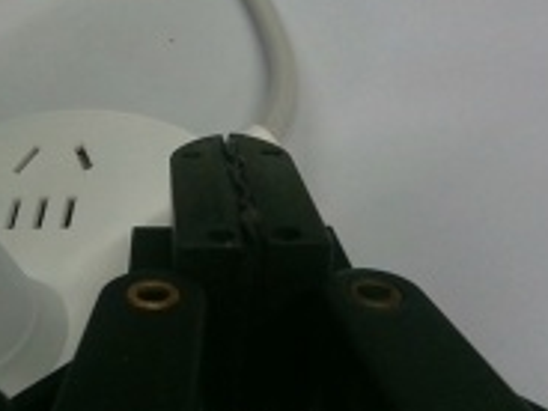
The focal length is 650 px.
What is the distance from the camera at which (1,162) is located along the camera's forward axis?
0.139 metres

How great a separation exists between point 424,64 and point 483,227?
0.171 ft

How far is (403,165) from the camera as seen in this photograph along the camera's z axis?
167 millimetres

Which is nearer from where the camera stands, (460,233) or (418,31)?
(460,233)

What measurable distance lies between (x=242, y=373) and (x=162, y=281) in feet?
0.056

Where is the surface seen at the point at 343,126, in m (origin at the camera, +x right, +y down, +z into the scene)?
(0.018, -0.021, 0.175)

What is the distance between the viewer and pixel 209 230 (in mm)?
79

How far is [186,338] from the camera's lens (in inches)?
2.47

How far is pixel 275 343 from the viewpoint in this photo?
80mm

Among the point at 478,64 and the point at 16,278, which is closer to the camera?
the point at 16,278

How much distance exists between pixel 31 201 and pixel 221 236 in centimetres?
7.1

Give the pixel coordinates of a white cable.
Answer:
(260, 7)

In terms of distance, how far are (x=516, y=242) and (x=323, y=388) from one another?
0.301 ft

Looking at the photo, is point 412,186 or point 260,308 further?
point 412,186

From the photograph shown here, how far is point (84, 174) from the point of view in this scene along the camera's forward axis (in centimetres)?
13.5

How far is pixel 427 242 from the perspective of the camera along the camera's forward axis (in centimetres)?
15.5

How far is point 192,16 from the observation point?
7.98 inches

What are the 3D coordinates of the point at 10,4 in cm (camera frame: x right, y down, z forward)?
(-9.4, -7.2, 21.7)
